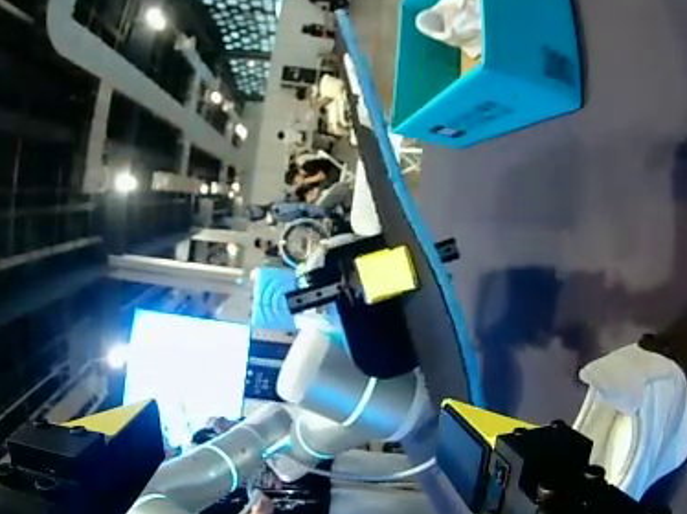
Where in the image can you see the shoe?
(643, 402)

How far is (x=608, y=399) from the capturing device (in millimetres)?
184

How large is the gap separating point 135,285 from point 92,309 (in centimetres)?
96.5

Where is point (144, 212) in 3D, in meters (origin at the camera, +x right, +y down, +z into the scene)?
(-3.692, -0.866, 6.500)

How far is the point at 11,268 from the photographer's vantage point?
11.961ft

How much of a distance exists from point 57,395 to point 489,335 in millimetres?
6294

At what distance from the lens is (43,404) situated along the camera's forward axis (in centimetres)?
410.9

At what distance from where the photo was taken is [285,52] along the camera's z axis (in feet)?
20.697

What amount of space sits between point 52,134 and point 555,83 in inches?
226.32

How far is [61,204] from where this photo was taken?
14.629 ft

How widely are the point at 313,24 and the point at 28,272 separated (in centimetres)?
623.7

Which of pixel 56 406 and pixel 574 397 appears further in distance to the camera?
pixel 56 406

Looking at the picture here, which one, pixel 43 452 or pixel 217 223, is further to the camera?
pixel 217 223

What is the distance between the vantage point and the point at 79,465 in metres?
0.056

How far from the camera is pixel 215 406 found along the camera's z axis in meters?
1.800

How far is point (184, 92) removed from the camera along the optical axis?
22.446 feet

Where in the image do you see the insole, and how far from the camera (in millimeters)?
[427, 296], 180 millimeters

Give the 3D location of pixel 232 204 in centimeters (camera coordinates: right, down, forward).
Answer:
(-206.3, -99.0, 697.8)

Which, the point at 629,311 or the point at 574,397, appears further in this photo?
the point at 574,397
